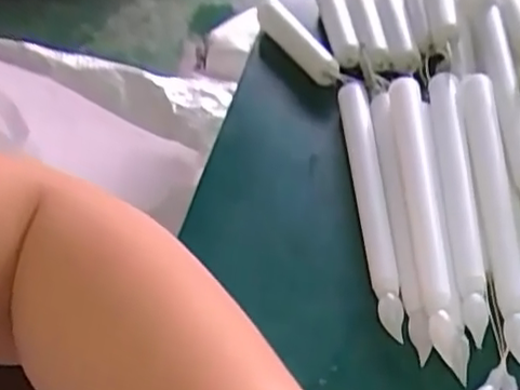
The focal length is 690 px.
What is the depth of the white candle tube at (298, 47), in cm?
45.5
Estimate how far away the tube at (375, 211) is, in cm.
34.3
